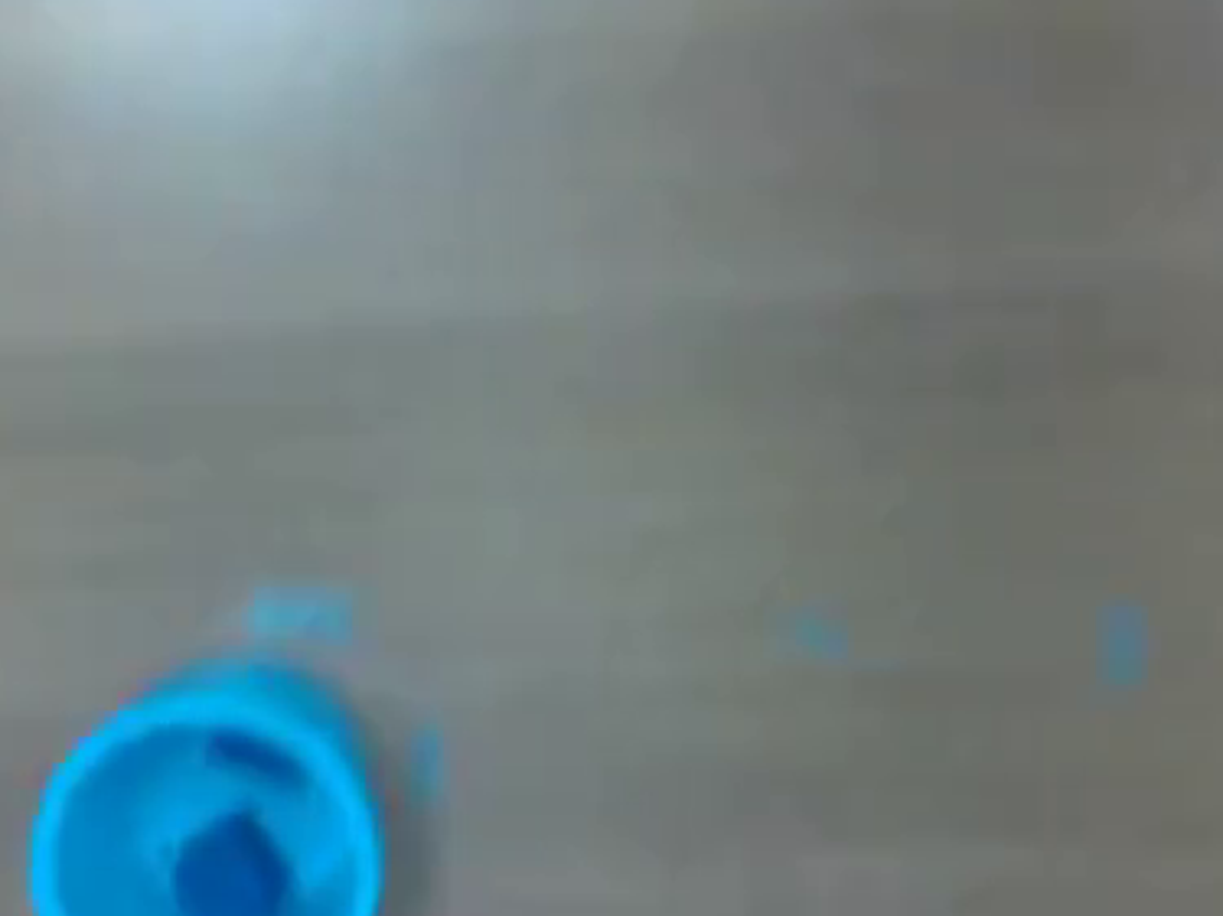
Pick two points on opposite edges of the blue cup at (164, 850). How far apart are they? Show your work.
Physical span ≈ 10.0 cm
Endpoints: (30, 850), (383, 850)
Span in the image = 383 - 30 = 353 px
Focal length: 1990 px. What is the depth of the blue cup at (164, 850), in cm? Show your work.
Distance = focal length · physical span / span in the image = 1990 · 10.0 / 353 = 56.4 cm
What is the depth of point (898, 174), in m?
0.584
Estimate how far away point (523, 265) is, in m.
0.595
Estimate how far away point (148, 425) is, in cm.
61.1
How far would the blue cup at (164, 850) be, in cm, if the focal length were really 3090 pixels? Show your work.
Distance = focal length · physical span / span in the image = 3090 · 10.0 / 353 = 87.5 cm
